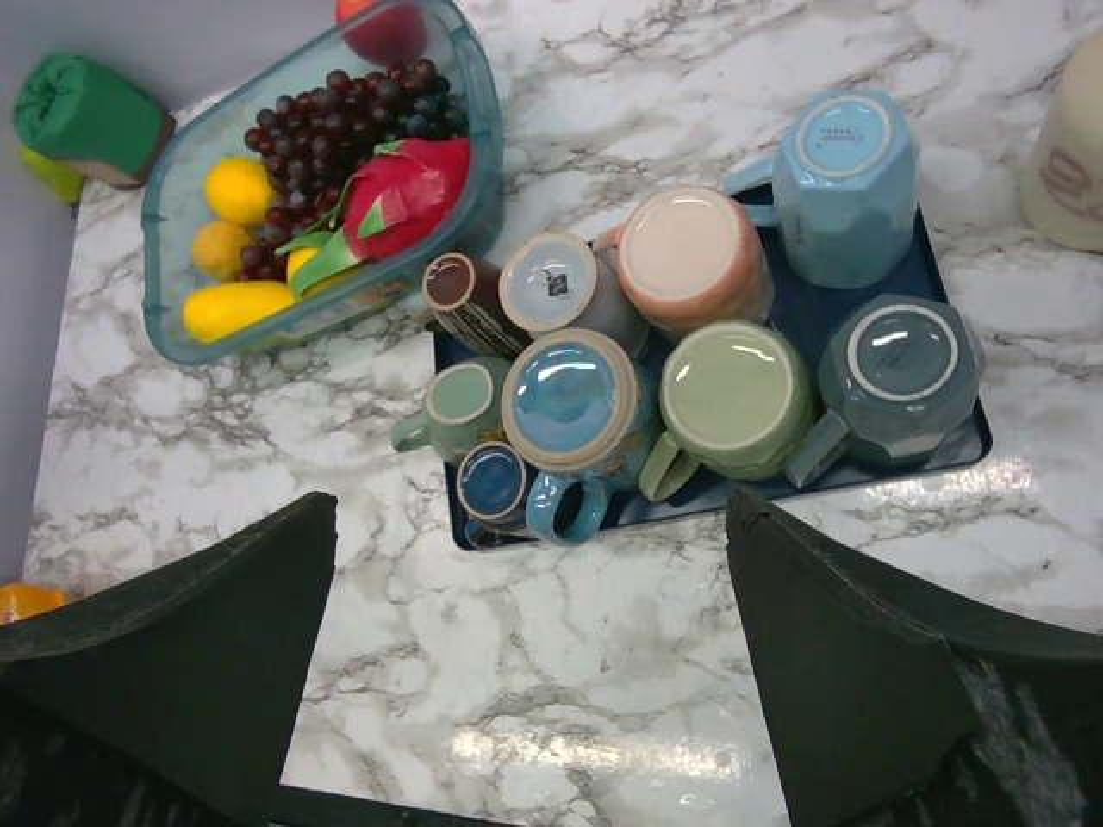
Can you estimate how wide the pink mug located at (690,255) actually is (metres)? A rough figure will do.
0.08
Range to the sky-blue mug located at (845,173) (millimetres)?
343
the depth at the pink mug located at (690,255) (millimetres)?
393
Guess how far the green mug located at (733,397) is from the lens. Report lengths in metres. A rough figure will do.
0.37
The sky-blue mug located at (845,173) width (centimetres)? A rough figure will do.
9
